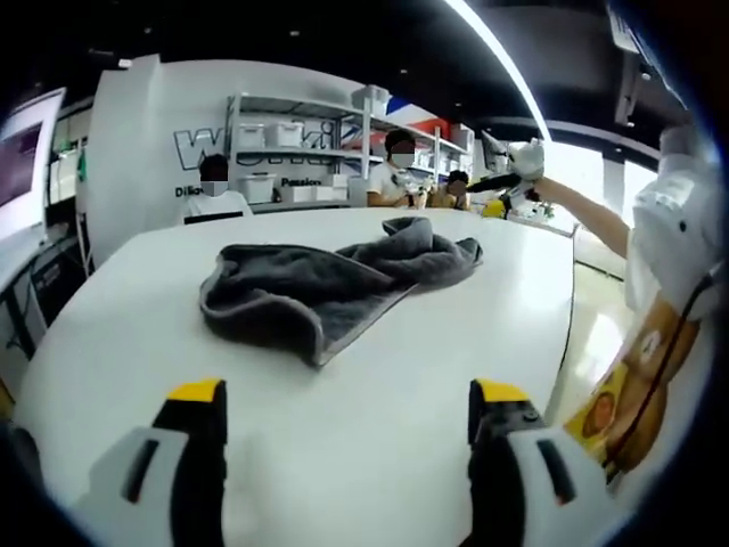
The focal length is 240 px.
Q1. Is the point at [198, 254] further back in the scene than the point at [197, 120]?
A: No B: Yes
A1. A: No

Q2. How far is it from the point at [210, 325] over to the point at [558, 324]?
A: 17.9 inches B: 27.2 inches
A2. A: 17.9 inches

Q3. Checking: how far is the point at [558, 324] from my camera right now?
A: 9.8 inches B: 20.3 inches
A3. A: 9.8 inches

